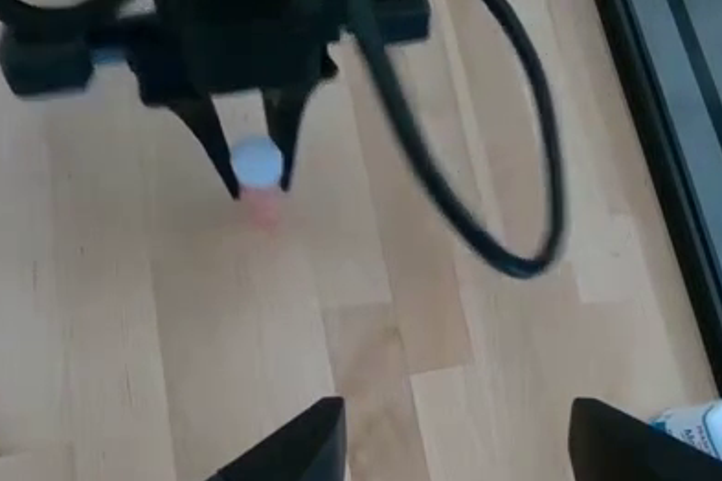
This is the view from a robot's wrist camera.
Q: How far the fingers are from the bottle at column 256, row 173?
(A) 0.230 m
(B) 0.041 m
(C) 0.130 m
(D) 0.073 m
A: A
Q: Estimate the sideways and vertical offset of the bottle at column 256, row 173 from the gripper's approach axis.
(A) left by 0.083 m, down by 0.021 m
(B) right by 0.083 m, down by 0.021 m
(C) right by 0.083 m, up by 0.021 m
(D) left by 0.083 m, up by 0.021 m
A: D
